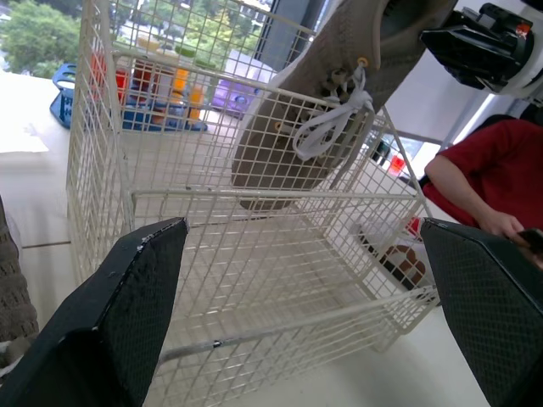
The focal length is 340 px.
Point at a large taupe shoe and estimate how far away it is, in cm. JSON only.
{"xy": [368, 38], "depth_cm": 22.4}
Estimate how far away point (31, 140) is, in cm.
37.7
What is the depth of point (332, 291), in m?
0.356
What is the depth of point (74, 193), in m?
0.264
